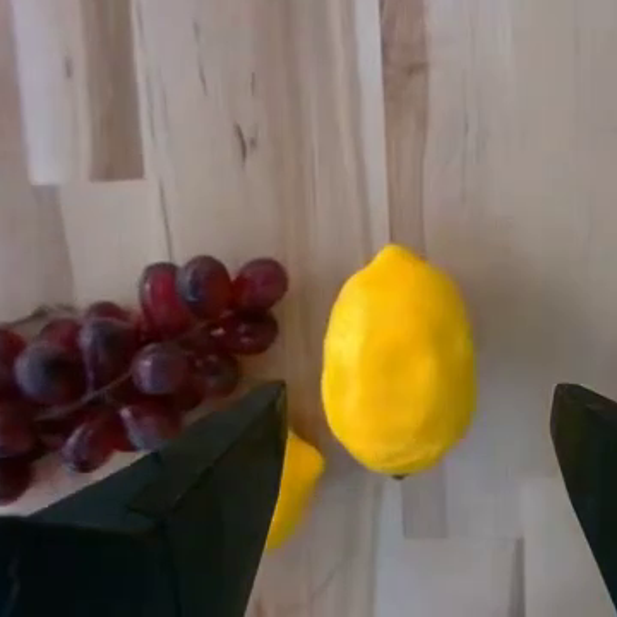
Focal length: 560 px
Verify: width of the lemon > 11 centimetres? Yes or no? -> no
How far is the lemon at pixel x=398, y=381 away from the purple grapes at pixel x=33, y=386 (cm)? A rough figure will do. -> It comes to 11 centimetres.
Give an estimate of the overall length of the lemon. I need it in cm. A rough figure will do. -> About 7 centimetres.
